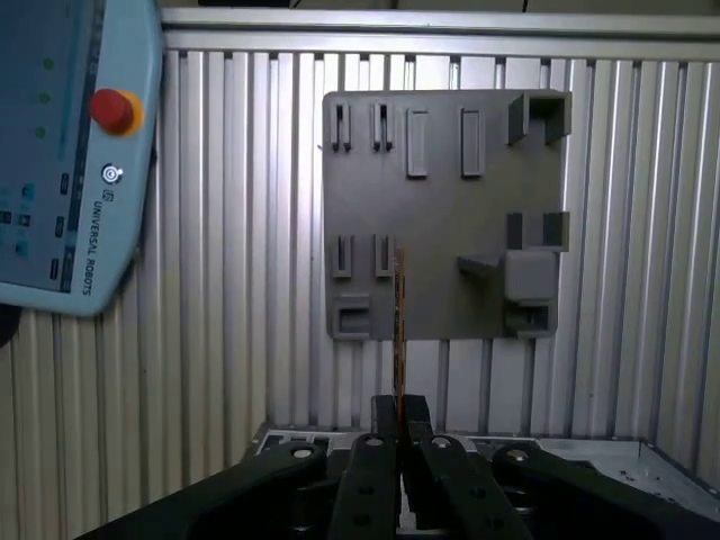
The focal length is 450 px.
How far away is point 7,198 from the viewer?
36.8 centimetres

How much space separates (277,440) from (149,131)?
11.13 inches

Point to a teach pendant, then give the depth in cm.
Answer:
(56, 147), 36.5 cm

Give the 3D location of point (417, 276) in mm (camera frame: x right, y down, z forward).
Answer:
(50, 1, 393)

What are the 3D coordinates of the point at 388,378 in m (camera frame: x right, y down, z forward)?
(0.026, 0.095, 0.407)

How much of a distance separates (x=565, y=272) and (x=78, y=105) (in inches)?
17.27

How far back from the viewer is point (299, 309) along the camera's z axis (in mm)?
402

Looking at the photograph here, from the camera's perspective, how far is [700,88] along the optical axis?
0.383 m

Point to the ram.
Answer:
[396, 326]

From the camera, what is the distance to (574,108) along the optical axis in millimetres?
386

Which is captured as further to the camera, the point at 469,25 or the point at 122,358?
the point at 122,358

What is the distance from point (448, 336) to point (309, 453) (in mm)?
301

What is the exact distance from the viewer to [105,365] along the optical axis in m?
0.408

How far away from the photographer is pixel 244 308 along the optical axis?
40.2 cm

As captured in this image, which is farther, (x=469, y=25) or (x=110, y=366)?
(x=110, y=366)

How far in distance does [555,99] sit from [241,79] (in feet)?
0.864

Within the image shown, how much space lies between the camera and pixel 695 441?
0.407m

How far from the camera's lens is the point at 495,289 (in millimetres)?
393

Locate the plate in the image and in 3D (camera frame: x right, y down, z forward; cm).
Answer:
(439, 215), at (6.8, -5.2, 38.7)
